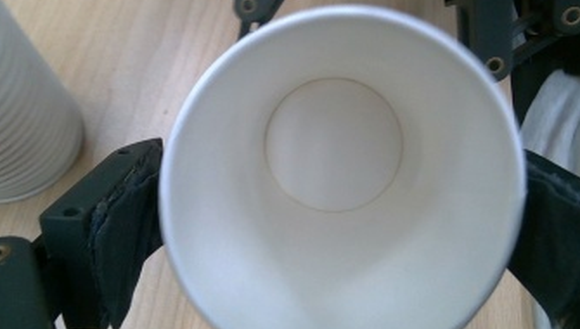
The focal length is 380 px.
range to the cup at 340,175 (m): 0.118
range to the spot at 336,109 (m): 0.106
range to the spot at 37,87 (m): 0.149
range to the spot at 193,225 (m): 0.077
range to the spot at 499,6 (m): 0.105
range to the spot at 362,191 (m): 0.118
